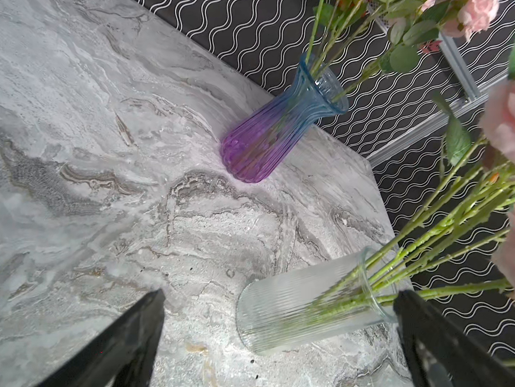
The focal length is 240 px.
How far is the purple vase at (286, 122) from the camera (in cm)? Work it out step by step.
True size ≈ 22.7 cm
Opposite edges: (235, 177), (333, 74)
Apparent size = √((333 − 235)² + (177 − 74)²) = 142 px
Depth = focal length × true size / apparent size = 240 × 22.7 / 142 = 38.4 cm
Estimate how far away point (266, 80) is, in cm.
69.4
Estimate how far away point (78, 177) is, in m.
0.281
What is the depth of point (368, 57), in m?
0.681
